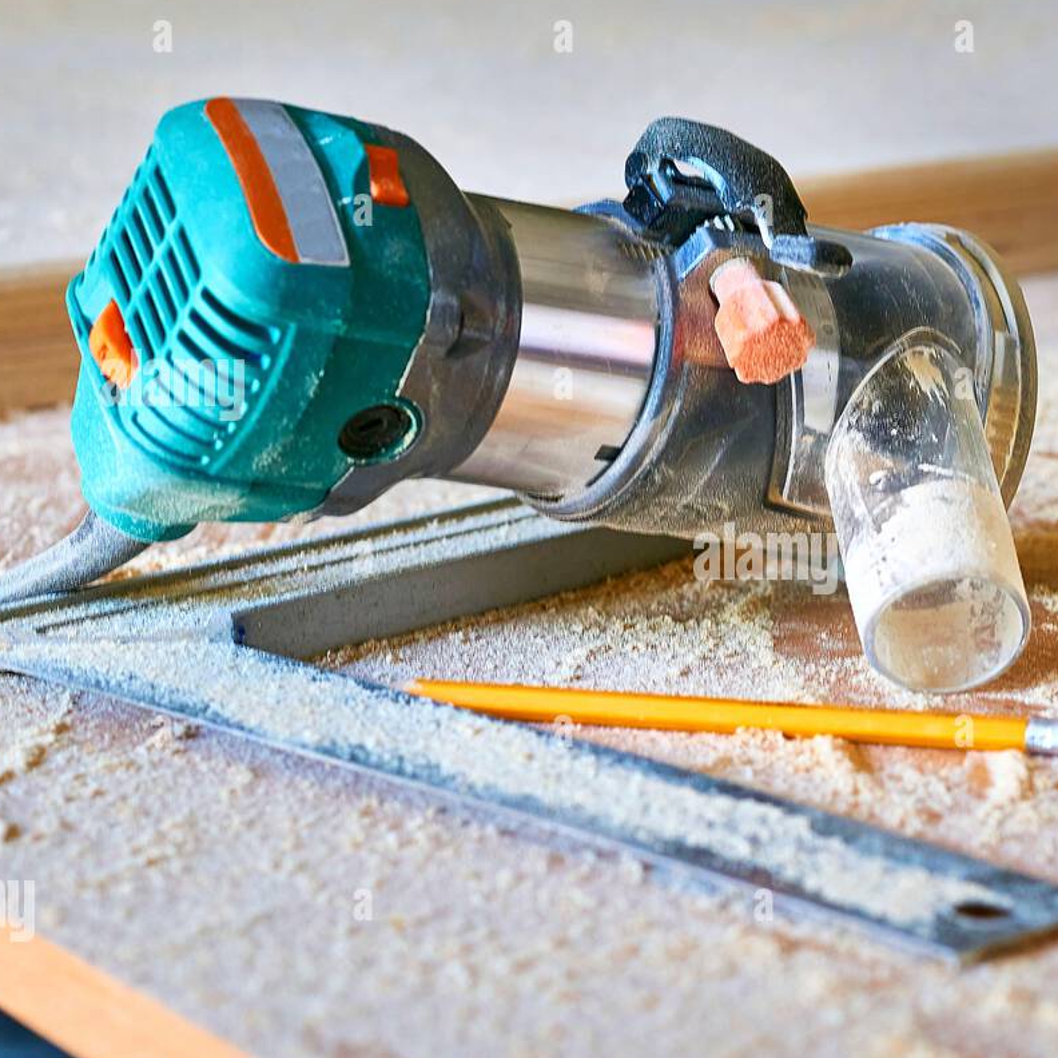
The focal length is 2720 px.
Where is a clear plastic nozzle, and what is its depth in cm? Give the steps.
Location: (923, 524)
Edges: (897, 346), (951, 691)
Size in pixels = sqrt((951 - 897)**2 + (691 - 346)**2) = 349 px
True size ~ 8.3 cm
Distance from the camera = focal length * true size / size in pixels = 2720 * 8.3 / 349 = 64.7 cm
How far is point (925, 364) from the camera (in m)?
0.665
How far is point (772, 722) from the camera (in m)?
0.620
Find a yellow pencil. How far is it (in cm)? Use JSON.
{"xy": [758, 716], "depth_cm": 62.2}
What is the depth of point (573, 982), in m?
0.513
